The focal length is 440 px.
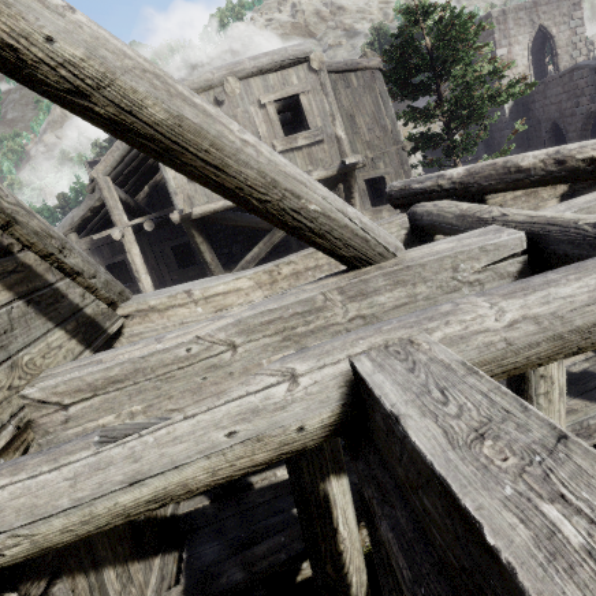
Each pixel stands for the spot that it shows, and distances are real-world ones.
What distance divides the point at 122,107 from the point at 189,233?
1011cm

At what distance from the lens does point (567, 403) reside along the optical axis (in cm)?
573

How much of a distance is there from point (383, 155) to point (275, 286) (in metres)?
9.84

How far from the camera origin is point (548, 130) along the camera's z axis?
2451 cm

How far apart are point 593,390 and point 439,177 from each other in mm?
3730

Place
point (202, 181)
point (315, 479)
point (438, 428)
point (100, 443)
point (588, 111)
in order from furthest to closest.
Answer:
point (588, 111) → point (315, 479) → point (202, 181) → point (100, 443) → point (438, 428)

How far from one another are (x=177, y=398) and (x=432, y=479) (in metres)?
2.60

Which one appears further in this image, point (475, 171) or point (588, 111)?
point (588, 111)

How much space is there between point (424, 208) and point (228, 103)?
765 centimetres

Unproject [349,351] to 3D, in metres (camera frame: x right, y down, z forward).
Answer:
(0.25, 0.25, 2.03)

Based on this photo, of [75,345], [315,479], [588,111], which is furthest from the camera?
[588,111]

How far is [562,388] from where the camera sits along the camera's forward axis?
4.01 m

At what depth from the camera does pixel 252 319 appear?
11.2 ft

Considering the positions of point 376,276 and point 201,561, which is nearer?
point 376,276

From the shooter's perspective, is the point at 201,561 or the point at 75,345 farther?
the point at 201,561

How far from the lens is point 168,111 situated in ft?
8.29

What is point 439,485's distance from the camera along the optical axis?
3.91 feet

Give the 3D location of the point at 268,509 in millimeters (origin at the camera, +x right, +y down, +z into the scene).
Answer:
(-378, 2897, 5986)

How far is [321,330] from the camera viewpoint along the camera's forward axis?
11.5 ft

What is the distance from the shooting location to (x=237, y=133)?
2.79m

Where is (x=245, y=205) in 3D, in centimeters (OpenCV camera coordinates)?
(-35, -63, 307)

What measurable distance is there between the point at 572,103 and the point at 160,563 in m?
27.1

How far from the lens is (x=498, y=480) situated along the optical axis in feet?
3.61
